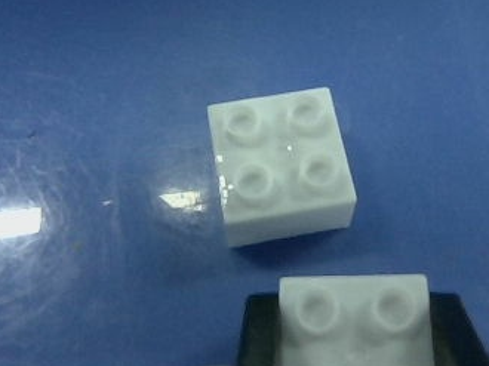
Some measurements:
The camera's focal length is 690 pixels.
Q1. I'm curious how wide the loose block at [282, 165] is.
(A) 0.8 inches
(B) 1.2 inches
(C) 1.9 inches
A1. (B)

Q2. Is it the loose block at [282, 165] or the held block at [357, 354] that's farther from the camera?
(A) the loose block
(B) the held block
A2. (A)

